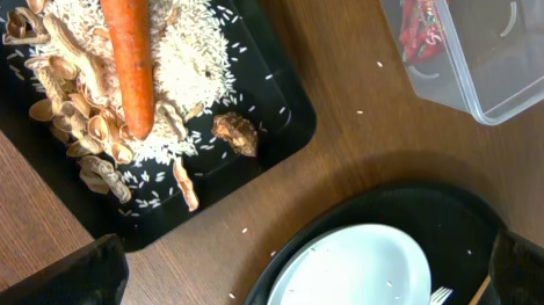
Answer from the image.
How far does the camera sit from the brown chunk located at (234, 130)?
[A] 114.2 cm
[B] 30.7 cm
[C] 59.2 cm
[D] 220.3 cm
B
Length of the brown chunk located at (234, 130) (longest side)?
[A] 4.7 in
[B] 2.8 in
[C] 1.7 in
C
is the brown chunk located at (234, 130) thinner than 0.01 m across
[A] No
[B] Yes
A
